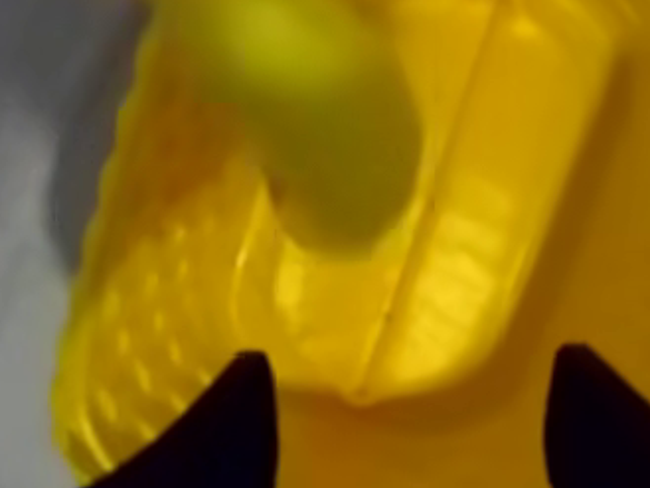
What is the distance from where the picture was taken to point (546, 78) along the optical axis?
0.278 metres

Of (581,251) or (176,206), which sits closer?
(176,206)

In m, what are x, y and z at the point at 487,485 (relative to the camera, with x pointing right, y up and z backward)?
(0.057, -0.087, -0.262)

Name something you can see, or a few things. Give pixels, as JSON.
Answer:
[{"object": "banana", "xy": [301, 87]}]

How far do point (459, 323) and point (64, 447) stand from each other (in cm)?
16.2

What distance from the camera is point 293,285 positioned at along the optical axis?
297 mm

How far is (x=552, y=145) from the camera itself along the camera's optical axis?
284 millimetres

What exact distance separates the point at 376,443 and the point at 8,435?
0.546 ft

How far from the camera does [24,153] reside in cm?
29.2

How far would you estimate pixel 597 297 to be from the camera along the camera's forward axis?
0.268 meters

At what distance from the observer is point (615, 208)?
0.269m

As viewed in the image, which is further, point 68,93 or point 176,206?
point 68,93

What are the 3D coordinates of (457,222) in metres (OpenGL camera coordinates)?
(0.050, 0.008, -0.289)

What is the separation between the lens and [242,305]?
0.955 ft

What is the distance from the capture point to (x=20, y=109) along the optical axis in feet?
0.947

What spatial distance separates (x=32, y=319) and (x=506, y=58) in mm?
220

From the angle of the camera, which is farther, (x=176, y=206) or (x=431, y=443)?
(x=431, y=443)

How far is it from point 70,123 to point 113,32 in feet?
0.130
